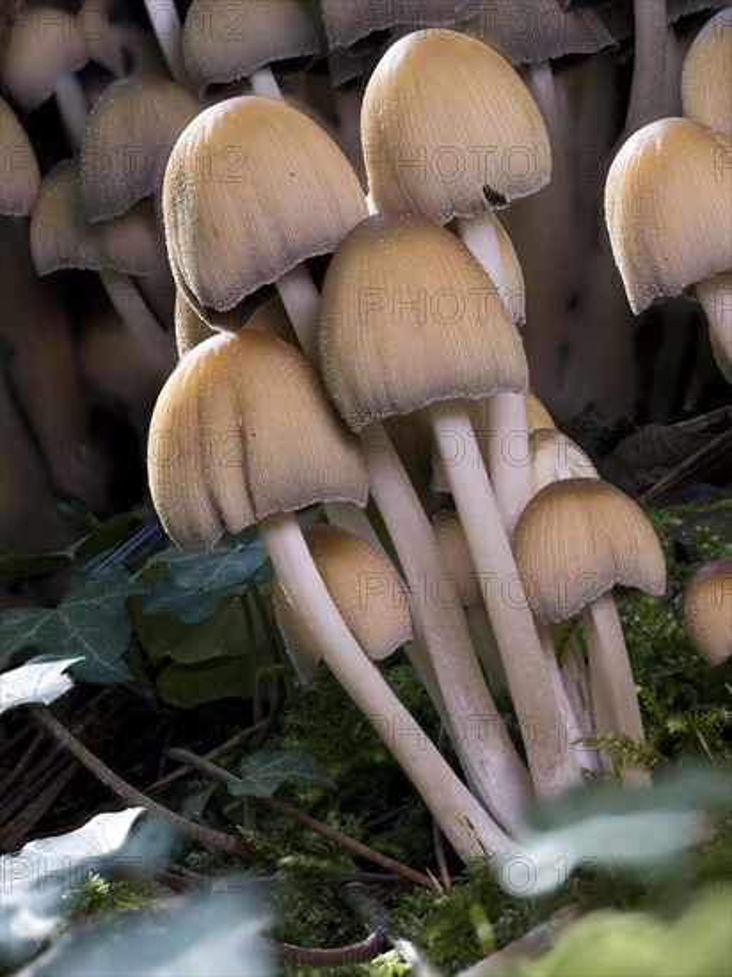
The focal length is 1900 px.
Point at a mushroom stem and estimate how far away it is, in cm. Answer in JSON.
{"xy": [446, 638], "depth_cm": 23.6}
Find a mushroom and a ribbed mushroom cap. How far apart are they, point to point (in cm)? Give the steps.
Mushroom: pixel (432, 365), depth ≈ 21.2 cm
Ribbed mushroom cap: pixel (246, 439), depth ≈ 21.5 cm
Gap in the image plane ≈ 2.3 cm
Depth gap = 21.5 - 21.2 = 0.3 cm
Distance = √(gap in the image plane² + depth gap²) = √(2.3² + 0.3²) = 2.3 cm
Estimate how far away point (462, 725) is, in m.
0.24
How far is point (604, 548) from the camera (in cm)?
22.2
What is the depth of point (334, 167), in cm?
21.7
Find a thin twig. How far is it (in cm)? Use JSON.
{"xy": [308, 819], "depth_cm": 24.7}
